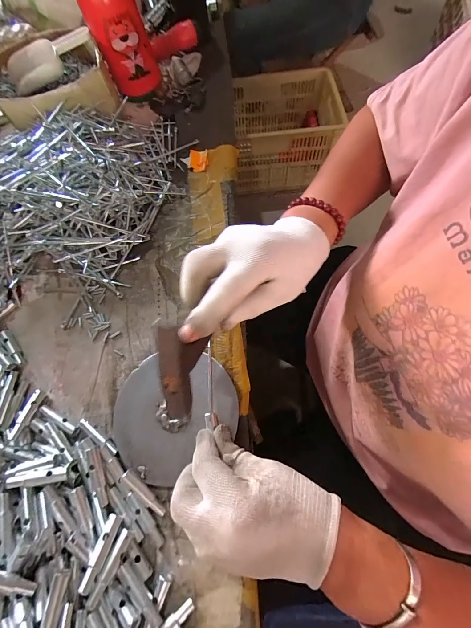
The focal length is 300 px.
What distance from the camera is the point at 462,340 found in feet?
0.666

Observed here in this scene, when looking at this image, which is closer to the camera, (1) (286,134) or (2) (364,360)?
(2) (364,360)

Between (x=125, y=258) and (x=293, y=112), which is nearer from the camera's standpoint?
(x=125, y=258)

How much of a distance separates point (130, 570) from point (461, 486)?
274 millimetres

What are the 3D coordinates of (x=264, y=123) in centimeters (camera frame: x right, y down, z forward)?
(12.5, -82.8, 120.5)

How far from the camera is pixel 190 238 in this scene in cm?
39.1

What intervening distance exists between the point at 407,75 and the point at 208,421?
39.9cm

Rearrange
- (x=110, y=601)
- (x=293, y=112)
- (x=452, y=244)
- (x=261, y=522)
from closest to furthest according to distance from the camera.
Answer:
1. (x=452, y=244)
2. (x=261, y=522)
3. (x=110, y=601)
4. (x=293, y=112)

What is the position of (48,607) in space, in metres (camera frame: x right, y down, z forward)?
(-0.145, 0.224, 0.260)

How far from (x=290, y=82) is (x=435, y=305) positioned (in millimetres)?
1156

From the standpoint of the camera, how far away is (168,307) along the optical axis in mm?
368

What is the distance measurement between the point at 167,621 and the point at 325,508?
0.159 m

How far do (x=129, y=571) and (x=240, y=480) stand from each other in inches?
5.27

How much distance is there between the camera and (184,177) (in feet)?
1.399

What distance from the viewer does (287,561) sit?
0.770 feet

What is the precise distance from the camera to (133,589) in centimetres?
27.4

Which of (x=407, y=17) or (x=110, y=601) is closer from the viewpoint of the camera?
(x=110, y=601)

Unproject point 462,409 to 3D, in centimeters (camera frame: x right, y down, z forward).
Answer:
(15.3, 6.2, 20.9)

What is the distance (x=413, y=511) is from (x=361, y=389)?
6.00 inches

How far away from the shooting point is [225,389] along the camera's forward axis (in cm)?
32.3

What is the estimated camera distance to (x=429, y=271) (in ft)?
0.734

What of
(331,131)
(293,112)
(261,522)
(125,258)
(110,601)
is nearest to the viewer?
(261,522)

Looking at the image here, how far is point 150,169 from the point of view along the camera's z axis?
16.56 inches
